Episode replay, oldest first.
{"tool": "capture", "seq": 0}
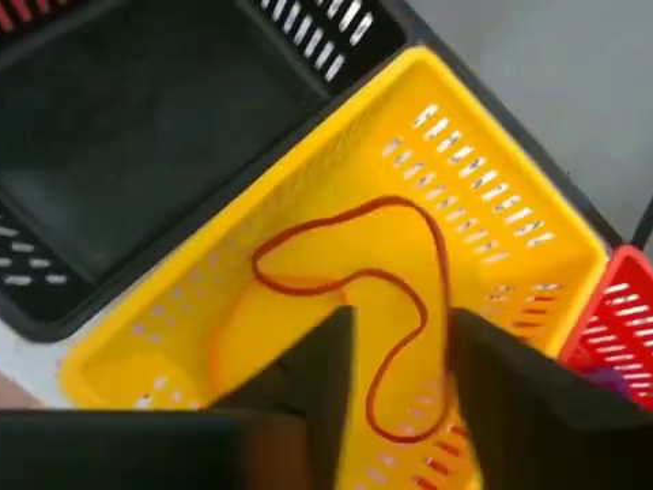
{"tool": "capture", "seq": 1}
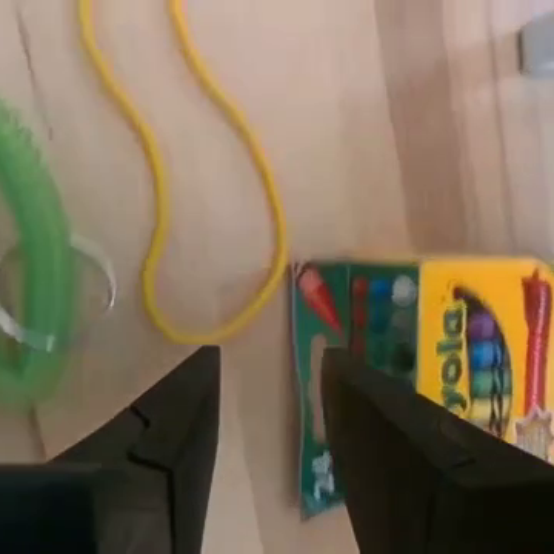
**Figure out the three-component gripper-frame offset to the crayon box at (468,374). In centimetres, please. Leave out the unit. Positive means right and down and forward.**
[4.8, 0.9, 1.1]

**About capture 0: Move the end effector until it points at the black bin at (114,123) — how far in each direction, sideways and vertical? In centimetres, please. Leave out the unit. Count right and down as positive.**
[-10.7, -4.2]

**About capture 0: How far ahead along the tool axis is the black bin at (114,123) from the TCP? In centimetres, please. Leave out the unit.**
7.6

